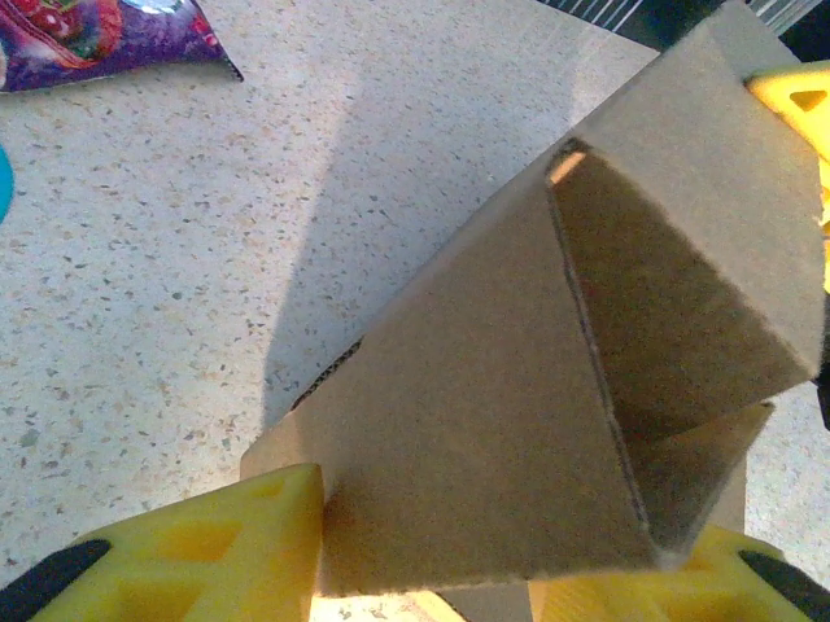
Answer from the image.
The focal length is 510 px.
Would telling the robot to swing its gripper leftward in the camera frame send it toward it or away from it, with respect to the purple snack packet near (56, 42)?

toward it

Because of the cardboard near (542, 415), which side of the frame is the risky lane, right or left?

right

